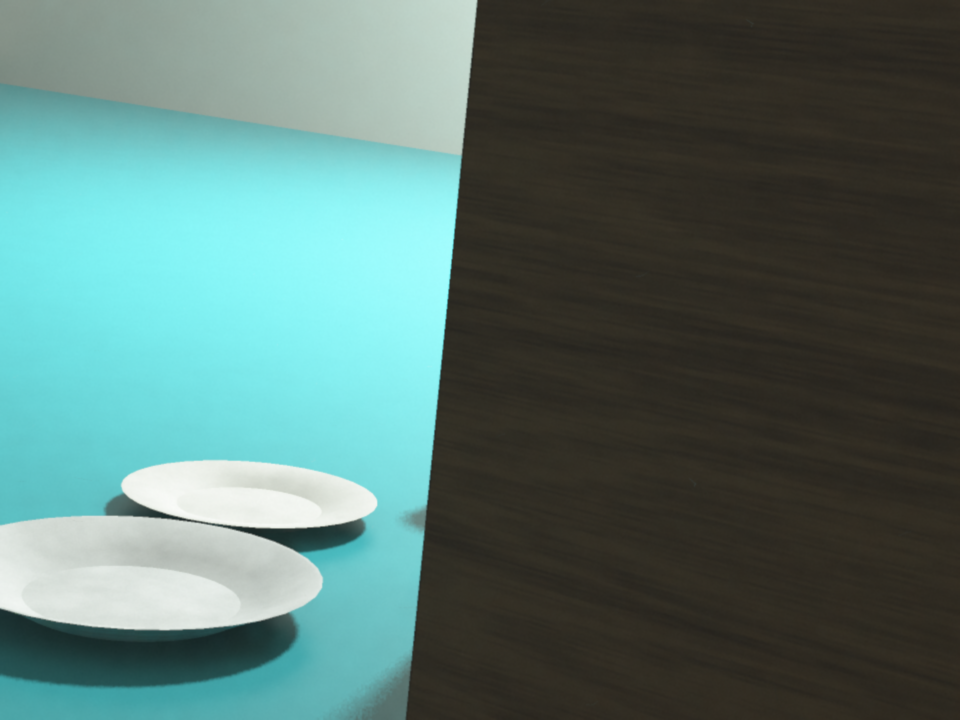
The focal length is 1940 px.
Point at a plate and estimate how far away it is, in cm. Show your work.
Position in the image: (249, 495)
Opposite edges: (122, 486), (375, 507)
Apparent span = √((375 - 122)² + (507 - 486)²) = 254 px
Real span ≈ 18.9 cm
Depth = focal length · real span / apparent span = 1940 · 18.9 / 254 = 144.4 cm
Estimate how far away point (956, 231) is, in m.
0.76
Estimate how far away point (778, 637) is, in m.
0.82
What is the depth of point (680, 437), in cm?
83.3
